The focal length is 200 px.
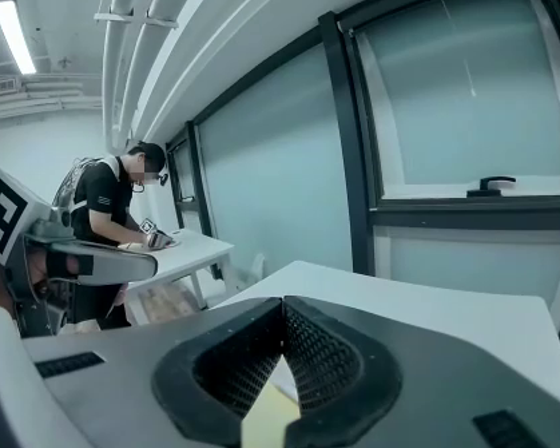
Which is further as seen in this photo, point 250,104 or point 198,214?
point 198,214

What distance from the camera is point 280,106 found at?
1041 mm

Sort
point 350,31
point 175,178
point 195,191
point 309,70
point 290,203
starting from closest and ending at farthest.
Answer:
1. point 350,31
2. point 309,70
3. point 290,203
4. point 195,191
5. point 175,178

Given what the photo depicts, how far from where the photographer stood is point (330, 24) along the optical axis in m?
0.600

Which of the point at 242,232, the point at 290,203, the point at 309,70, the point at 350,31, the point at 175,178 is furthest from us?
the point at 175,178

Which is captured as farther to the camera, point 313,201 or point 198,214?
point 198,214

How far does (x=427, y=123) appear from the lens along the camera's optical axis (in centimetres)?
57.8

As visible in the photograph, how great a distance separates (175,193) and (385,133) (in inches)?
106.21

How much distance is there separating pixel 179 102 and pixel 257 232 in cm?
117.7

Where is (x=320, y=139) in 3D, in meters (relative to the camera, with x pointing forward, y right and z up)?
(0.931, 0.199, 0.415)

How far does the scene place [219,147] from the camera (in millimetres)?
1610

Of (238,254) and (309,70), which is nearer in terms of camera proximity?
(309,70)

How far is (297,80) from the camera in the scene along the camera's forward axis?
0.909 m

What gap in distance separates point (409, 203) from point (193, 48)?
1.485 m

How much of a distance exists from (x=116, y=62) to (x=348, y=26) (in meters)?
1.521

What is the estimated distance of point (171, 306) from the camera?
1774 millimetres

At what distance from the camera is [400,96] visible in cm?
60.8

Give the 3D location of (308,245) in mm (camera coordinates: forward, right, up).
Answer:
(1193, 166, -128)

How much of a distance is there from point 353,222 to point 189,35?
4.463ft

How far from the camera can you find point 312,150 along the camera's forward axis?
3.225 feet

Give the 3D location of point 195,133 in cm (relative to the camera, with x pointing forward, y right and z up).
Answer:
(183.9, -86.4, 91.1)

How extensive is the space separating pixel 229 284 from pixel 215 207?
3.349 ft

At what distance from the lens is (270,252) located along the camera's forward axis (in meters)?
1.475
